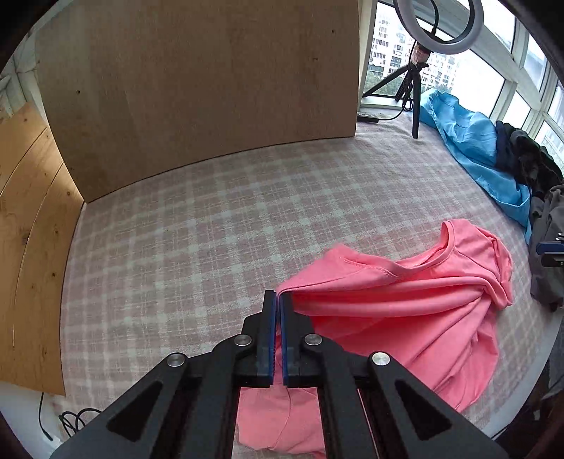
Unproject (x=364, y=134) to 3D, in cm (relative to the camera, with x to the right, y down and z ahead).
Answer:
(17.8, -21.5, 38.3)

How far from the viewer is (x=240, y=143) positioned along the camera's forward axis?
1.167 feet

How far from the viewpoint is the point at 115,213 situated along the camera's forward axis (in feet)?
0.944

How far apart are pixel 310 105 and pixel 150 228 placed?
33.2cm

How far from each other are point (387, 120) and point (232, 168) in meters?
0.403

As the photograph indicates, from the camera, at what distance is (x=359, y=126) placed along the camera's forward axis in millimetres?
401

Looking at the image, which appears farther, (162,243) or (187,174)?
(187,174)

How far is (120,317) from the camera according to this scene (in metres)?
0.201

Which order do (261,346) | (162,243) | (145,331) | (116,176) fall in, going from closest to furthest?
1. (261,346)
2. (145,331)
3. (162,243)
4. (116,176)

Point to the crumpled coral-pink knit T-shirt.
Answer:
[404,317]

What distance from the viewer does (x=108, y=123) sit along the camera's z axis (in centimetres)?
24.7

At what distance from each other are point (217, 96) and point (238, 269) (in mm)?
274

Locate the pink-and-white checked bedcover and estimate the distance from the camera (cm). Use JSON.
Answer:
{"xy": [212, 228], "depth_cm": 26.2}

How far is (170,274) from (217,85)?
0.949 feet

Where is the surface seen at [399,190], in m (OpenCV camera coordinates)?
(0.194, -0.077, 0.299)

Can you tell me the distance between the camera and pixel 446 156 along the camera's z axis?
36.9 cm

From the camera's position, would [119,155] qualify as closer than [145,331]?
No

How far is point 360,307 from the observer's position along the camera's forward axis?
0.146 metres

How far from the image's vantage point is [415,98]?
1.047 ft
